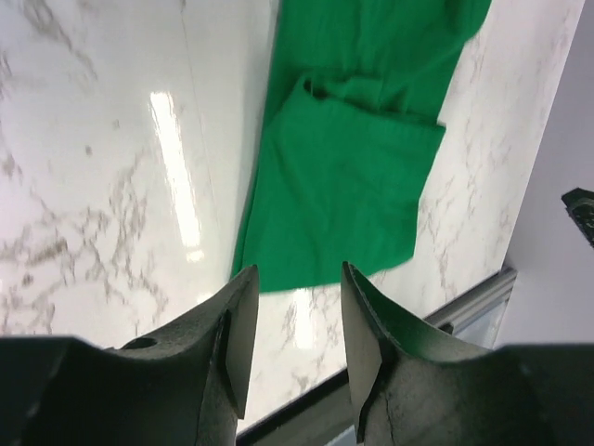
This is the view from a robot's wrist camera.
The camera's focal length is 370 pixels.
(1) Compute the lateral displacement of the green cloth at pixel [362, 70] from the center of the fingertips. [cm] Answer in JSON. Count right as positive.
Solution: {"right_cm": 5.0}
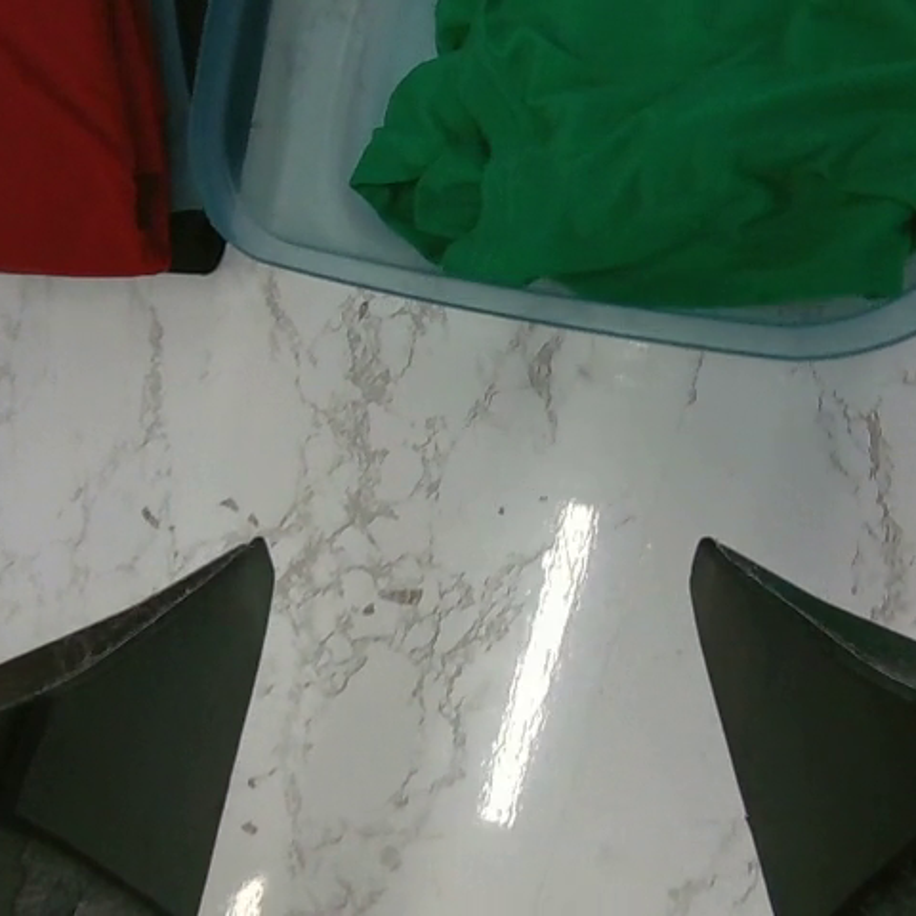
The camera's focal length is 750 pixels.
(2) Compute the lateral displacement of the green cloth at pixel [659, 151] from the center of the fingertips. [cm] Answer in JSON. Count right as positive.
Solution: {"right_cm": 6.4}
